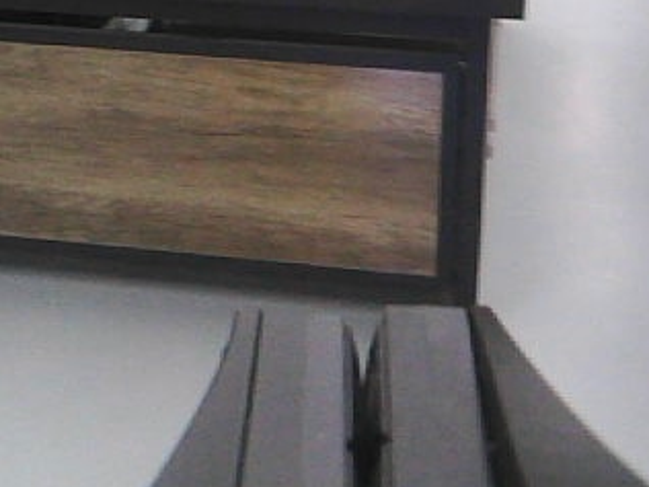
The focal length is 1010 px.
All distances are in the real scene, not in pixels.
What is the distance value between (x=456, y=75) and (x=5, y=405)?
2.834 feet

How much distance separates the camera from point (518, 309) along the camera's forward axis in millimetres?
1790

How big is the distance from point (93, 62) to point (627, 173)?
1173 mm

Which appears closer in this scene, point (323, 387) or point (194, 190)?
point (323, 387)

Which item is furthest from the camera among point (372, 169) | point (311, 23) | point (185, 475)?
point (372, 169)

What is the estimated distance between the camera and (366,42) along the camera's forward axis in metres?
1.476

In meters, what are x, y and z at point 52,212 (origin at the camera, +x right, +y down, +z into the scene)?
(-0.459, -0.055, 1.740)

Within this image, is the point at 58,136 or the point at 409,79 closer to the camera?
the point at 409,79

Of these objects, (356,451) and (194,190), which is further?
(194,190)

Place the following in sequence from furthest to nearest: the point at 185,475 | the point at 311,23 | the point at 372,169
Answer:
the point at 372,169
the point at 311,23
the point at 185,475

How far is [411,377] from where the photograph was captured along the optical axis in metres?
0.109

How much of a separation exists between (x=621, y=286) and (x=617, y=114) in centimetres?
67.4

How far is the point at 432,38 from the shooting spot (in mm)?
1418

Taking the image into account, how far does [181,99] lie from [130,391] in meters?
0.468

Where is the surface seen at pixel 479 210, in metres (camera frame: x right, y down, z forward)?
(0.243, -0.052, 1.585)

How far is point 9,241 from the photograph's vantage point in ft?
5.884

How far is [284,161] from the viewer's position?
1596 millimetres

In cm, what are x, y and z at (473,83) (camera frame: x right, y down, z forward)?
(21.7, -23.3, 145.4)

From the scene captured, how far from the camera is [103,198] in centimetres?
170.3

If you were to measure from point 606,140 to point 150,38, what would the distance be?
1.174 metres

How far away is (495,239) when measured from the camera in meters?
1.953

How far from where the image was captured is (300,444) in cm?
9.9

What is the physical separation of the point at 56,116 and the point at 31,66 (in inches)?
3.52
